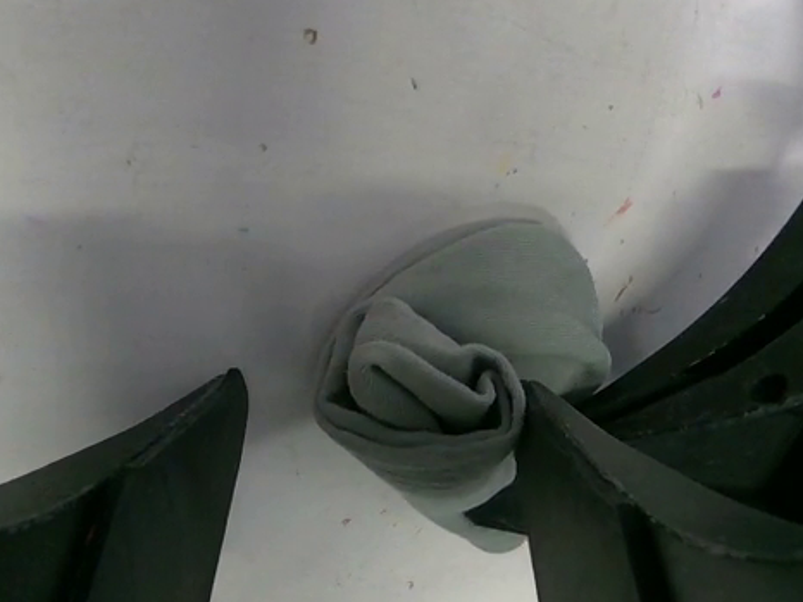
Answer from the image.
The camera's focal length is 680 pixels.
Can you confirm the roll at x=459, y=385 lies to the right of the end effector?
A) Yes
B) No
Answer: A)
